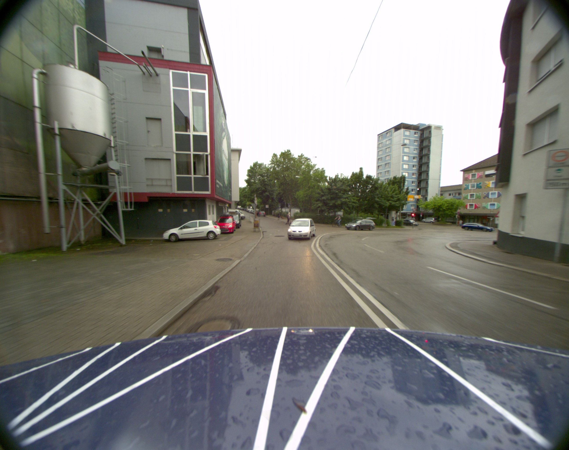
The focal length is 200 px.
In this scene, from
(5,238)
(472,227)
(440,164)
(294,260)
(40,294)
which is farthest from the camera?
(440,164)

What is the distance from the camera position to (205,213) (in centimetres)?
1700

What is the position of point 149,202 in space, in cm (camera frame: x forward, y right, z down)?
(1610, -1095, -196)

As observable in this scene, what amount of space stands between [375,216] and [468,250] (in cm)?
3370

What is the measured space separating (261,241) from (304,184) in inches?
925

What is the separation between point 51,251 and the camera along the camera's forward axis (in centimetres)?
1120

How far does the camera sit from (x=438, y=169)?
67809 mm

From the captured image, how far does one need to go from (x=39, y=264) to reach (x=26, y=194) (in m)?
5.45

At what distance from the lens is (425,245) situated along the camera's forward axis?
1304 cm

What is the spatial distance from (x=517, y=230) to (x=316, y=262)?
10.9 metres

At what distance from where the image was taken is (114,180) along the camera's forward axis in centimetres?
1183

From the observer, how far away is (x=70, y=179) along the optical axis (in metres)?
12.8

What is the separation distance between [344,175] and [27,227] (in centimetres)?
3382

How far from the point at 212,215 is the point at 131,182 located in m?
7.24

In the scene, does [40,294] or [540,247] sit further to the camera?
[540,247]

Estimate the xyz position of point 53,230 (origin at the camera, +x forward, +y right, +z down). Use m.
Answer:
(11.47, -13.30, 0.17)

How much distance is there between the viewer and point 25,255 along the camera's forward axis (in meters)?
9.95

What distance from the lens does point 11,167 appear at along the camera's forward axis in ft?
31.8

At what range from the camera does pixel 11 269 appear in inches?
276

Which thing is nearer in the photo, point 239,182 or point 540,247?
point 540,247

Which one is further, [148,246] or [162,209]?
[162,209]

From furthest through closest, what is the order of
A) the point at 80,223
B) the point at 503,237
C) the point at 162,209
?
1. the point at 162,209
2. the point at 80,223
3. the point at 503,237

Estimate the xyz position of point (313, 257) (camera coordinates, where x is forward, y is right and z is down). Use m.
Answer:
(8.51, 1.18, 1.29)
